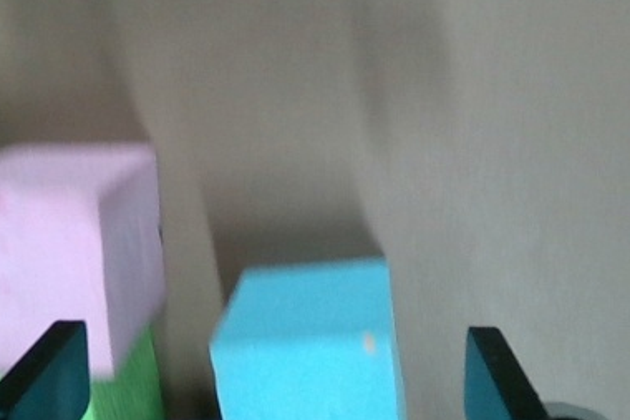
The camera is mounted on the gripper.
Using pixel coordinates with the origin at the top-left corner, does the light blue block @ column 304, row 349 have a larger x value than the pink block @ column 38, row 233? -> yes
If the pink block @ column 38, row 233 and the light blue block @ column 304, row 349 were both pushed leftward across the camera's view, which of the pink block @ column 38, row 233 or the light blue block @ column 304, row 349 would be in the lead? -> the pink block
If rows were numbered upward starting from the bottom edge, which of the light blue block @ column 304, row 349 or the pink block @ column 38, row 233 would be in a lower-numbered row? -> the light blue block
